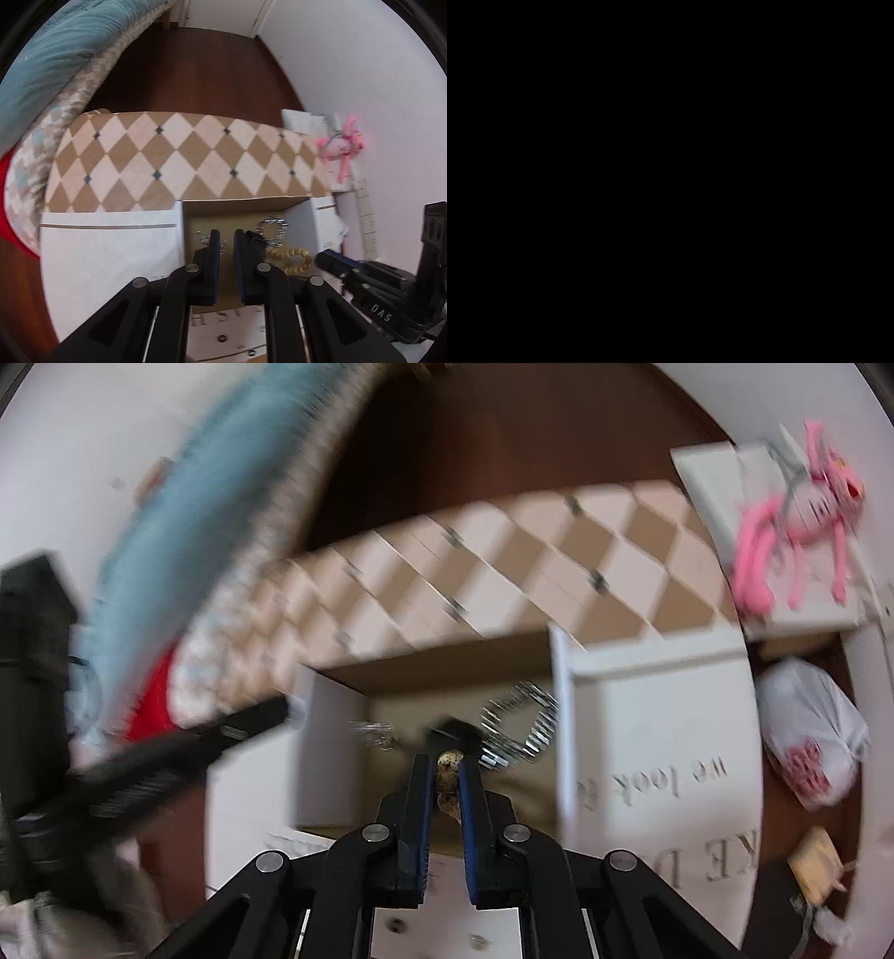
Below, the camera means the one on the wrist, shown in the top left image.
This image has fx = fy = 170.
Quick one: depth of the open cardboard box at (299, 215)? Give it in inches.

10

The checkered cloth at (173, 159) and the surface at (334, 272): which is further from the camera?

checkered cloth at (173, 159)

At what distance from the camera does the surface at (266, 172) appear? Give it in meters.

0.30

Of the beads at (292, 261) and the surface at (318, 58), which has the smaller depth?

beads at (292, 261)

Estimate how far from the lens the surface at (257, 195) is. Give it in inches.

11

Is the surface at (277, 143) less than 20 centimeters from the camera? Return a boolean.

False

